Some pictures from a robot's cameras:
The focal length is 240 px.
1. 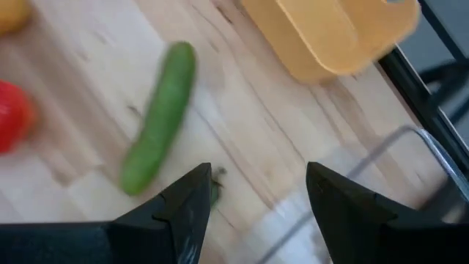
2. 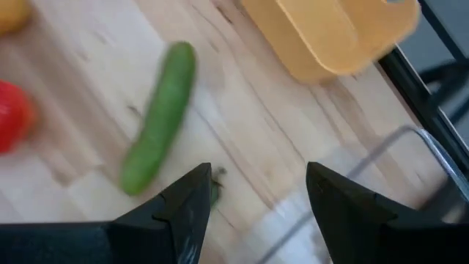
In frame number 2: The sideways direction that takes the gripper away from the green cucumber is right.
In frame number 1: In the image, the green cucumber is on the left.
